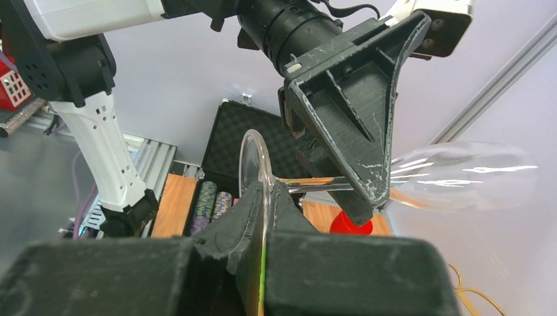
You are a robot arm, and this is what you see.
What margin of depth does the spot at (71, 103) have over the spot at (378, 53) in m? Answer: 0.187
Using depth, how far is the spot at (142, 43) from the spot at (71, 103) in m? Answer: 0.318
Checking: how far is the spot at (14, 228) from the spot at (263, 117) in m? Answer: 0.552
What distance is the spot at (14, 228) from the camera at in m? Answer: 0.525
The spot at (378, 53) is how far from the spot at (341, 213) in m? Answer: 0.535
